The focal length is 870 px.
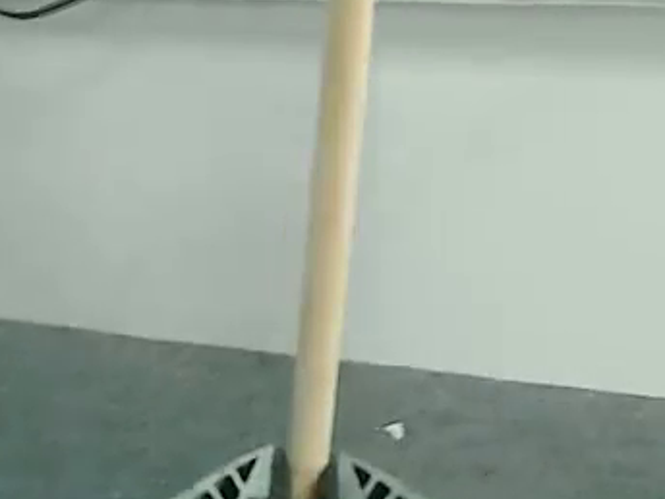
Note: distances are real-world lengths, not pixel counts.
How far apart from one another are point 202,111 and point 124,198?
88 mm

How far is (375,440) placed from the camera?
48.8 centimetres

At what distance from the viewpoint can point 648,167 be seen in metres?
0.417

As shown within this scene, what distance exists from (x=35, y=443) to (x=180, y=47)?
24.6 centimetres

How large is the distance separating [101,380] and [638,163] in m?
0.343

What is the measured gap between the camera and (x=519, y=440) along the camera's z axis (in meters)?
0.476

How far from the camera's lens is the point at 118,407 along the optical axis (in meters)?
0.530

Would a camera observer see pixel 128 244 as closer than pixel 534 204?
No

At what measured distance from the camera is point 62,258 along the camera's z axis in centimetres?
57.2

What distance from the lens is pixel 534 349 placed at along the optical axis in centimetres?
50.5

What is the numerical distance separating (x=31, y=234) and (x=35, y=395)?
102 millimetres

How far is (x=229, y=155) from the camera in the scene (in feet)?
1.586

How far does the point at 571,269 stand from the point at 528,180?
60 mm

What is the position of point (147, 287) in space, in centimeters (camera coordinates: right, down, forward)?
(-11.9, 2.5, 56.5)

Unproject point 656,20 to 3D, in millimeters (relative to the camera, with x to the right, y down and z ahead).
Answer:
(138, -97, 373)

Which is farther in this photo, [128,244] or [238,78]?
[128,244]

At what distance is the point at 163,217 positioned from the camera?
52.5cm

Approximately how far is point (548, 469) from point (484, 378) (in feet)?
0.250

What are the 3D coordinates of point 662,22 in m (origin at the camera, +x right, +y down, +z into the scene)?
(0.140, -0.096, 0.374)

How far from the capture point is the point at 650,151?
1.354 ft
